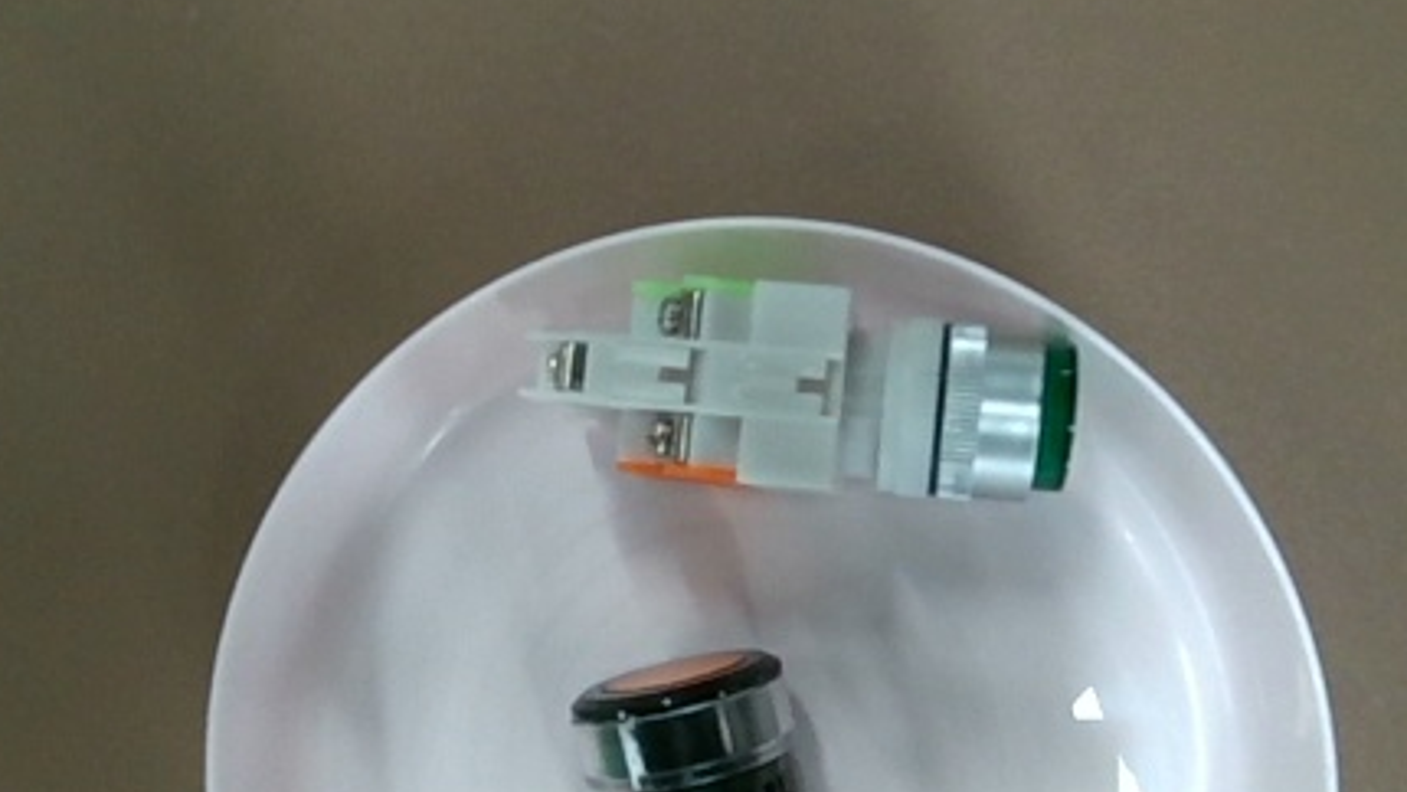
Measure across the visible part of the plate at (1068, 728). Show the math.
Physical span ≈ 18.5 cm
Edges: (211, 764), (1333, 764)
Span in the image = 1333 - 211 = 1122 px
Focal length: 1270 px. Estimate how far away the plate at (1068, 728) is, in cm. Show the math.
Depth = focal length * physical span / span in the image = 1270 * 18.5 / 1122 = 20.9 cm
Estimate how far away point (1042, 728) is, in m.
0.21
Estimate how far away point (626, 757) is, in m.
0.19
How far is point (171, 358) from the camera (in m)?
0.24
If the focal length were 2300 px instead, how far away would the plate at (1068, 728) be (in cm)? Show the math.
Depth = focal length * physical span / span in the image = 2300 * 18.5 / 1122 = 37.9 cm
